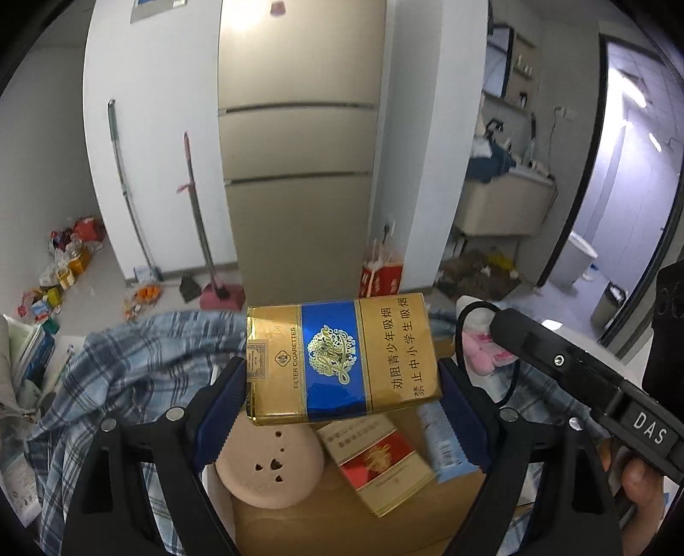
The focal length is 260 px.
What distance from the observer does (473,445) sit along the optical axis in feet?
0.222

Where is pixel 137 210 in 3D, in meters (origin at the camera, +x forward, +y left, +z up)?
(1.138, 1.196, 0.455)

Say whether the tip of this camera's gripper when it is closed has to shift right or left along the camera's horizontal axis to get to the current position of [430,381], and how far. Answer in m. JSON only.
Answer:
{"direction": "right", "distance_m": 0.038}

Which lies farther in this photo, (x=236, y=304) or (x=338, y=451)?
(x=236, y=304)

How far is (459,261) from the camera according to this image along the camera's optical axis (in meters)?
1.834

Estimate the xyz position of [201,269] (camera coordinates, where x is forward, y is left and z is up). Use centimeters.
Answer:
(153.0, 91.3, 12.1)

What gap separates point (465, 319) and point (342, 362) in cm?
6.8

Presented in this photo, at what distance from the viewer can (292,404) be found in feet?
0.333

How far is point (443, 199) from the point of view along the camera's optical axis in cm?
112.7

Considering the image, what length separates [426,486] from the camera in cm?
16.8

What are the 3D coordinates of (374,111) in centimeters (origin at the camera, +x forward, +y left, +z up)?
(73.6, -10.9, 59.4)

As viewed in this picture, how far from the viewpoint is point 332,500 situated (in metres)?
0.160

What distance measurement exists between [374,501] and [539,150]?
84.89 inches

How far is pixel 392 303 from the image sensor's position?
0.396 feet

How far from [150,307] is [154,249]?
1.200 ft

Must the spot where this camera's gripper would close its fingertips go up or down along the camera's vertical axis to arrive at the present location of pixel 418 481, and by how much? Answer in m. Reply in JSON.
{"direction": "down", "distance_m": 0.114}

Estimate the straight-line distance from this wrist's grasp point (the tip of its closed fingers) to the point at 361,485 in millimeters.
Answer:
115

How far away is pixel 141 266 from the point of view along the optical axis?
4.464 ft

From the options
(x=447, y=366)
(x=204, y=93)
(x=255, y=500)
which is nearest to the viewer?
(x=447, y=366)

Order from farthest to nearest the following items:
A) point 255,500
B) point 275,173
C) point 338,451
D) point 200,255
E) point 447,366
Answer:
1. point 200,255
2. point 275,173
3. point 338,451
4. point 255,500
5. point 447,366

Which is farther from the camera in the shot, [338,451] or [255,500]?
[338,451]

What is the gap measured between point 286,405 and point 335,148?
34.25 inches

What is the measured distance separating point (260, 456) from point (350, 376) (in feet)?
0.384

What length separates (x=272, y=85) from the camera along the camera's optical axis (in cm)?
60.6

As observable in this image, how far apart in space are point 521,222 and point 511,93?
0.944m

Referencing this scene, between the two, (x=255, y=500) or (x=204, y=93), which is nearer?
(x=255, y=500)

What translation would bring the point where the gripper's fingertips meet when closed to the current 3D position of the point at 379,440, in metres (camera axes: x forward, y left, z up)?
(0.052, -0.030, -0.087)
